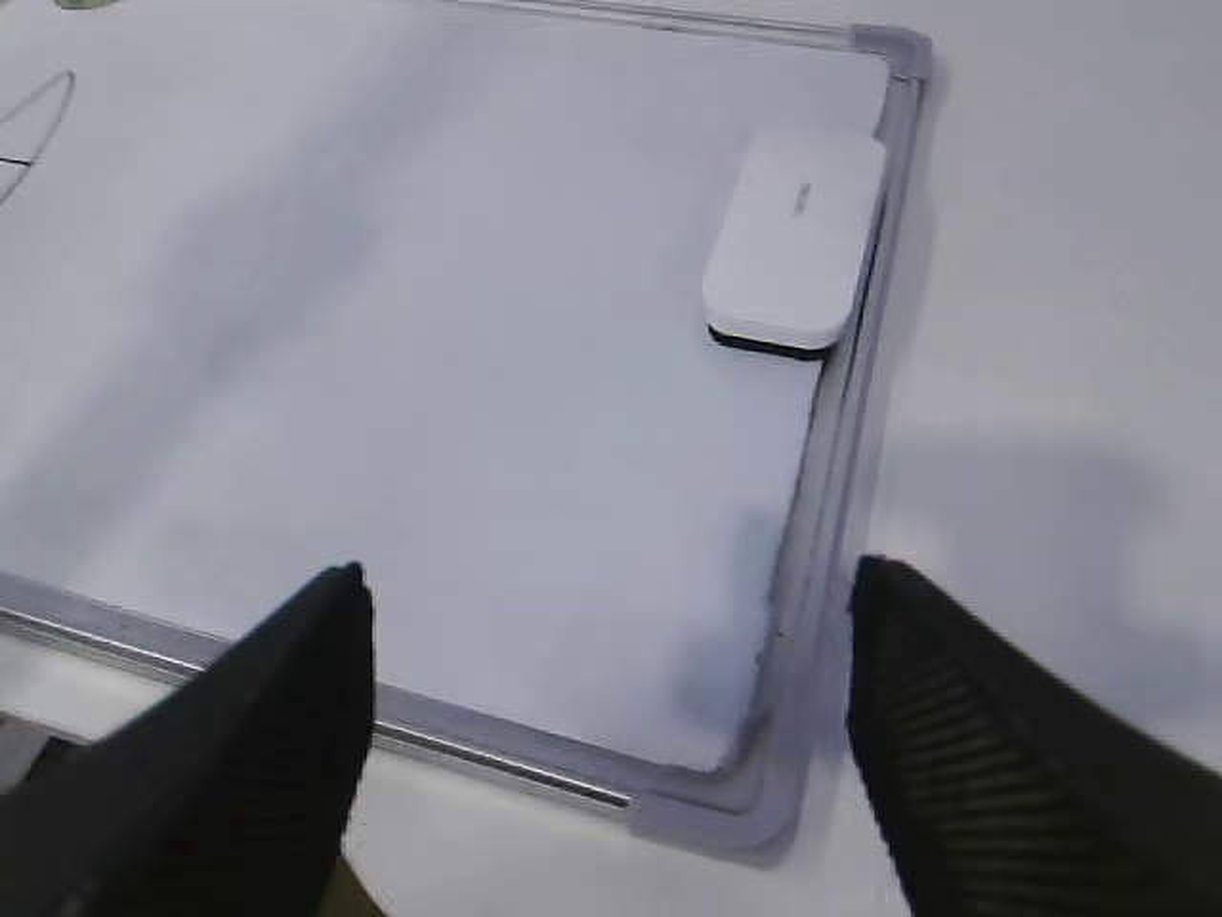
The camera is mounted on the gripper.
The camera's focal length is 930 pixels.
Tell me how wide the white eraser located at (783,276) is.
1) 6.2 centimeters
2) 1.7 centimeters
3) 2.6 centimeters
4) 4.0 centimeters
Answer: 1
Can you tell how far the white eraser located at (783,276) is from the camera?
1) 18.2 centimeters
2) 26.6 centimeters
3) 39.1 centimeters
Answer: 3
